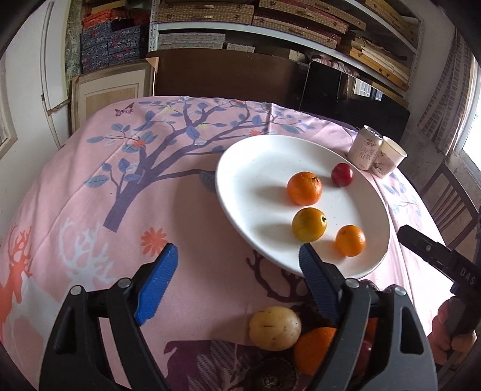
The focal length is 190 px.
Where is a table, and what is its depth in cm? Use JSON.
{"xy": [186, 210], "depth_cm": 20.6}
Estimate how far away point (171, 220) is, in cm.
19.4
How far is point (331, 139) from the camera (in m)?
0.414
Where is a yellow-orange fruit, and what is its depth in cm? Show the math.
Pixel: (308, 225)
Edges: (297, 239), (320, 210)
Apparent size = sqrt((320 - 297)**2 + (239 - 210)**2) = 37 px
Physical size ~ 3.8 cm
Distance from the camera = focal length * physical size / apparent size = 190 * 3.8 / 37 = 19.5 cm
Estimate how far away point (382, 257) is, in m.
0.152
